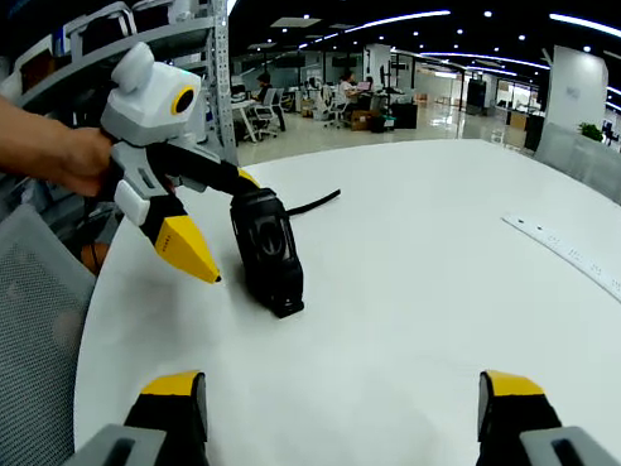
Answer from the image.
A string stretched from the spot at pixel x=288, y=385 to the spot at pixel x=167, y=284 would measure 7.2 inches.
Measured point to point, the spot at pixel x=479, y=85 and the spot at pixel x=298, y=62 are 170.1 inches apart.
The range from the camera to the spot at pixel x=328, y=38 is 205.5 inches.
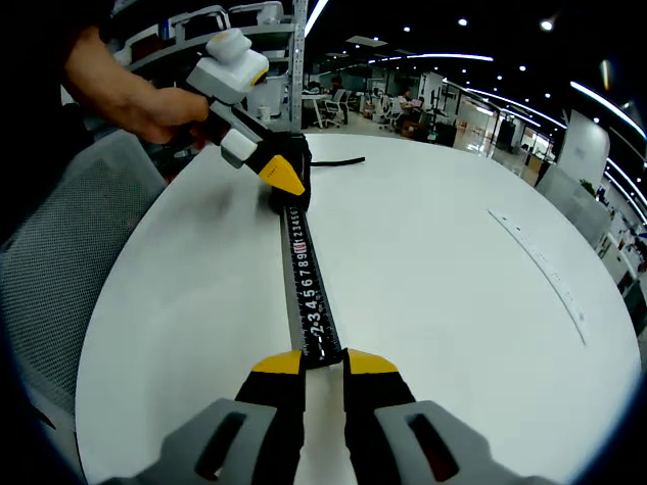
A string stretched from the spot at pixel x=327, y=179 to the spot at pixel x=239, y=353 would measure 10.9 inches.
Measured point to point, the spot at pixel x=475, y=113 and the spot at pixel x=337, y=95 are 146.8 inches apart.
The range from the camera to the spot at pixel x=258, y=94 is 38.0 inches.
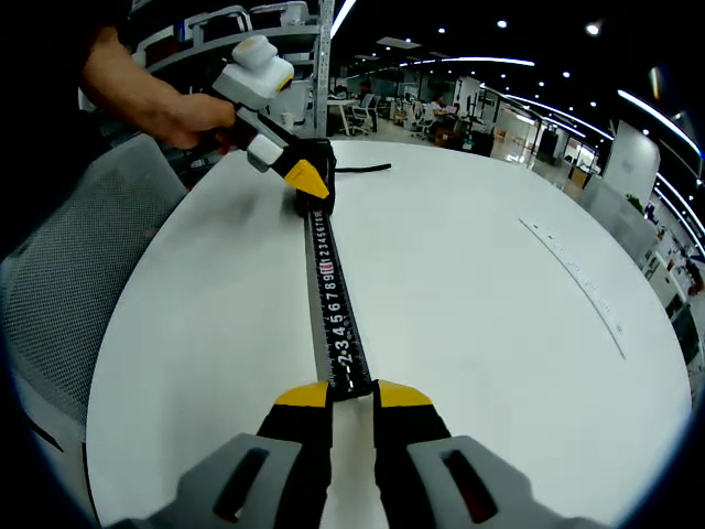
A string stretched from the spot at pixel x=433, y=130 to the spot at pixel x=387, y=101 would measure 63.6 inches.
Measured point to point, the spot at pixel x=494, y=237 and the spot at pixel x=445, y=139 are 182.9 inches apart.
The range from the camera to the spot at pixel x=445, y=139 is 150.4 inches.
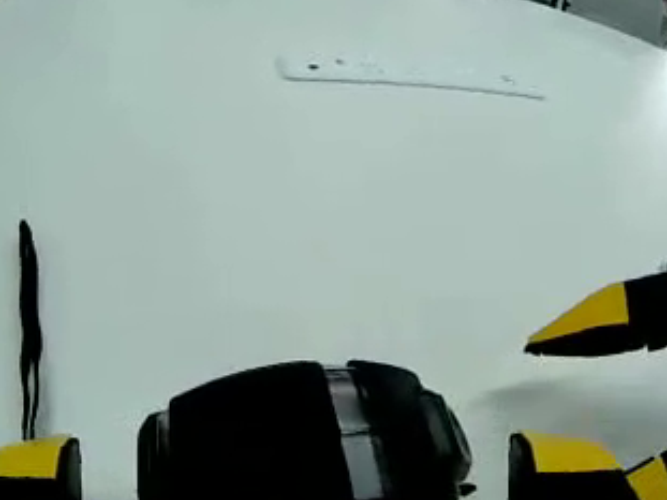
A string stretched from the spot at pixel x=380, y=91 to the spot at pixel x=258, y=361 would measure 11.3 inches.
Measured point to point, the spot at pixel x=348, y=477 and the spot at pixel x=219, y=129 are 10.9 inches apart.
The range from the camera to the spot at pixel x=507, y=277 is 9.8 inches.
